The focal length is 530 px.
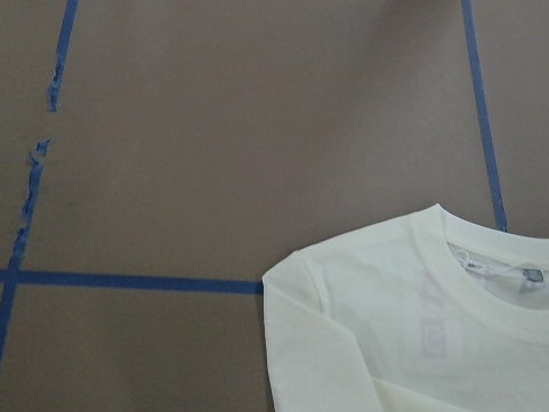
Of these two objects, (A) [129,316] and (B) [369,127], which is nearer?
(A) [129,316]

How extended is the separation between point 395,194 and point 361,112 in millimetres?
85

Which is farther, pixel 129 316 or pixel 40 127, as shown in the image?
pixel 40 127

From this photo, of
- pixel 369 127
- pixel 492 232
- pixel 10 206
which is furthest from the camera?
pixel 369 127

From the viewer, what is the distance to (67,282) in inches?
16.11

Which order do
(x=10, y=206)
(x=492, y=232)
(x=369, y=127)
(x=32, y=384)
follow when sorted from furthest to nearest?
(x=369, y=127) > (x=492, y=232) > (x=10, y=206) > (x=32, y=384)

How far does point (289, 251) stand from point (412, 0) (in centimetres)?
30.4

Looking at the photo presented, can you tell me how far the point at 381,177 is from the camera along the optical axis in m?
0.47

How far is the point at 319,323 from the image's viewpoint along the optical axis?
0.41 meters

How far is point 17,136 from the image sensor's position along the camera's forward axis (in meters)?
0.45

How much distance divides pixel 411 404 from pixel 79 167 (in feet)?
1.06

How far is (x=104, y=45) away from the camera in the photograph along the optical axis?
49.0 cm

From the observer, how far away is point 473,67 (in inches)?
20.54

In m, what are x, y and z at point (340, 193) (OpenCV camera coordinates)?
(0.057, -0.011, 0.458)

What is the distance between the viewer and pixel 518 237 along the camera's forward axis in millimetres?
456

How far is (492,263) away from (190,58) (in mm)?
324

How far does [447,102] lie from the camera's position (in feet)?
1.65

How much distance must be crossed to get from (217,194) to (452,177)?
0.687 ft

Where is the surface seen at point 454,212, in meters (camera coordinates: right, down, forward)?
(0.157, 0.006, 0.462)

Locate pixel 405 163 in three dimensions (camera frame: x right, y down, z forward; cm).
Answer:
(11.8, -3.8, 47.5)

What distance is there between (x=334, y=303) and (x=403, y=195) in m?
0.12

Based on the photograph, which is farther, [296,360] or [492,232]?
[492,232]

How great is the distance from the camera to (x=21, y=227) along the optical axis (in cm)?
42.1
